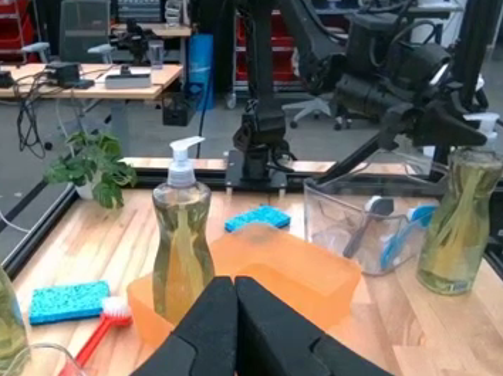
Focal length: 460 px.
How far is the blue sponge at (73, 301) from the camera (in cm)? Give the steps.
Physical size ≈ 10.0 cm
Endpoints: (30, 307), (106, 297)
Size in the image = √((106 - 30)² + (307 - 297)²) = 77 px
Distance = focal length · physical size / size in the image = 460 · 10.0 / 77 = 59.7 cm
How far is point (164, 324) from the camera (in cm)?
52.0
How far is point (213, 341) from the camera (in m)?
0.073
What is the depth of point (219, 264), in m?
0.644
